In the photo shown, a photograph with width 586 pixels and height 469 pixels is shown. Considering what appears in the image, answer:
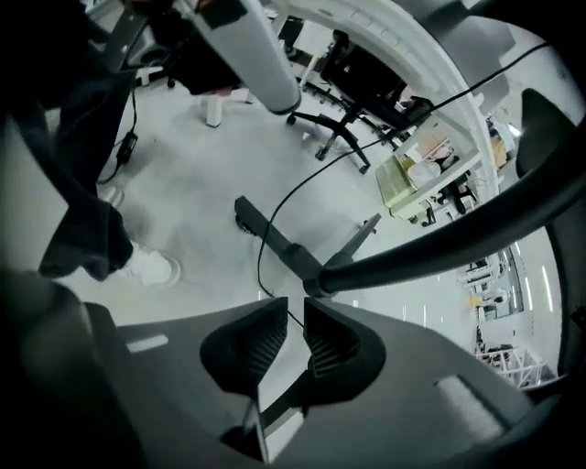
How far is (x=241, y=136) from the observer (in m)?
0.547

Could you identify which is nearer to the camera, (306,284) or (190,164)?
(306,284)

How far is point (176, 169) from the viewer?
14.21 inches

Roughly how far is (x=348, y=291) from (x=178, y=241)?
0.563m

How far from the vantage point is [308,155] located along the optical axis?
692 millimetres

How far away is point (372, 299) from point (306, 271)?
1.299 feet

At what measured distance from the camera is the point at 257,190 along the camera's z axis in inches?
18.34

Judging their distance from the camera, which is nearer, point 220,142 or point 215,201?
point 215,201

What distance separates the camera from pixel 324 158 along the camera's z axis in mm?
711

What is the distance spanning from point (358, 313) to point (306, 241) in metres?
0.393

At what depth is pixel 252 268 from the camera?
360 millimetres

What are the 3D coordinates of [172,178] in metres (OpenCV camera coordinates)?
(-0.410, -0.180, 0.346)

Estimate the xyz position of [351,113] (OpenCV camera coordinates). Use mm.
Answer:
(315, -687, 611)

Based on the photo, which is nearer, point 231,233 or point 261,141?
point 231,233

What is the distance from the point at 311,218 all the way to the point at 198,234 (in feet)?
1.257

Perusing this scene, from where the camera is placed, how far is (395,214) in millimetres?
815

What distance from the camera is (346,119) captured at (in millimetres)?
648
